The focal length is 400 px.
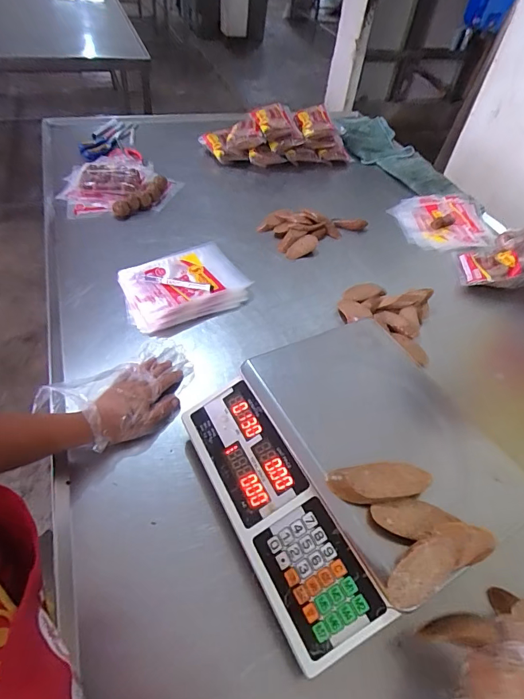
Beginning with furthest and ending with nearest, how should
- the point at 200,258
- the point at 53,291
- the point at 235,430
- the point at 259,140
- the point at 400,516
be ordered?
the point at 259,140, the point at 200,258, the point at 53,291, the point at 235,430, the point at 400,516

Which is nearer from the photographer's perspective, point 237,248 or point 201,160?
point 237,248

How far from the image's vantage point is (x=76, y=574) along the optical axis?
45.2cm

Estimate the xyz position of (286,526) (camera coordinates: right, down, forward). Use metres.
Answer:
(0.028, 0.196, 0.443)

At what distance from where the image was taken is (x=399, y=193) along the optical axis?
1156 millimetres

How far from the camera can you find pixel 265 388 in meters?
0.518

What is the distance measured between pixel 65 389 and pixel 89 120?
39.06 inches

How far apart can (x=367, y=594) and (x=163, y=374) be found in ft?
1.262

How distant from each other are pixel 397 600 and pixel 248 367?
0.986 feet

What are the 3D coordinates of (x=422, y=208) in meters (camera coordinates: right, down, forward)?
(0.432, -0.380, 1.080)

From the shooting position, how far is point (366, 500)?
413 millimetres

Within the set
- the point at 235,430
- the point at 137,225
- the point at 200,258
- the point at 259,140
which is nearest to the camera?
the point at 235,430

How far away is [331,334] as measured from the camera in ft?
1.927

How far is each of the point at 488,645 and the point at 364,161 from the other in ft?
4.099

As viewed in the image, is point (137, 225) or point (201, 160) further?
point (201, 160)

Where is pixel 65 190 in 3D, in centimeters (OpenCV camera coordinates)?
(-44.3, -35.8, 90.4)

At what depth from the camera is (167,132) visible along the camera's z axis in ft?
3.864

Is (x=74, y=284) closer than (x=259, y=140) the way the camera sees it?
Yes

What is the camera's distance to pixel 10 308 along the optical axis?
5.695 ft

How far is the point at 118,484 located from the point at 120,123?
1.085 meters

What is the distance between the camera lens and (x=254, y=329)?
733 millimetres

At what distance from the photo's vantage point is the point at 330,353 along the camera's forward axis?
56.7cm

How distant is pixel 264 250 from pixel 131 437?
1.677 feet
